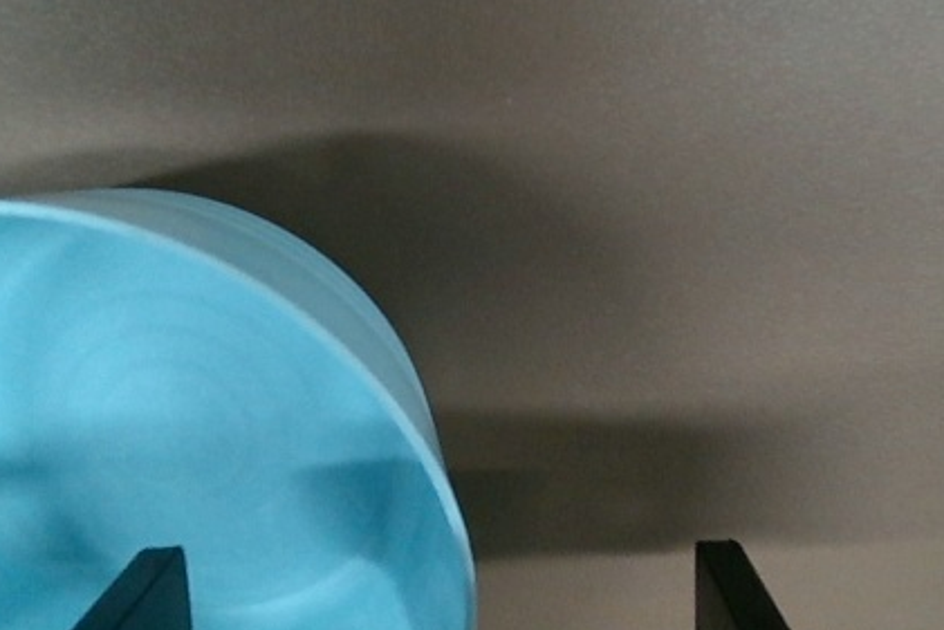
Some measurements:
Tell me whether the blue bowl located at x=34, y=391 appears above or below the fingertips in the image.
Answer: Above.
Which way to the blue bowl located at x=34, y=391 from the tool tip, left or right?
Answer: Left.
